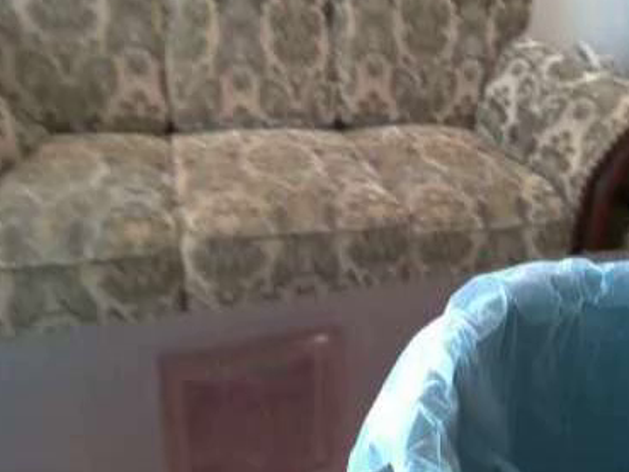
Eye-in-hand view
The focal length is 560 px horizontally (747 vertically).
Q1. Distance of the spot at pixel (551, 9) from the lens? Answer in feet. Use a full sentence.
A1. The camera sees the spot at pixel (551, 9) at a depth of 7.7 ft.

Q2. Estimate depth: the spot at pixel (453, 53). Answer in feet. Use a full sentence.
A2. The photo places the spot at pixel (453, 53) at a depth of 6.2 ft.

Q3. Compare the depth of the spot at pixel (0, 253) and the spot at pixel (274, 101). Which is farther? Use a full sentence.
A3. Of the two, the spot at pixel (0, 253) and the spot at pixel (274, 101), the farther is the spot at pixel (274, 101).

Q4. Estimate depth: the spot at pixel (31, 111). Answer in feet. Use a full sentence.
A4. From the lens, the spot at pixel (31, 111) is about 5.3 ft away.

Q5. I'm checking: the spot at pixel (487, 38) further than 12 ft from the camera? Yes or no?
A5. No

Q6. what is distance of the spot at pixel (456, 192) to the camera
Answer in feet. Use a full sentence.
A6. The distance between the camera and the spot at pixel (456, 192) comes out to 4.8 ft.

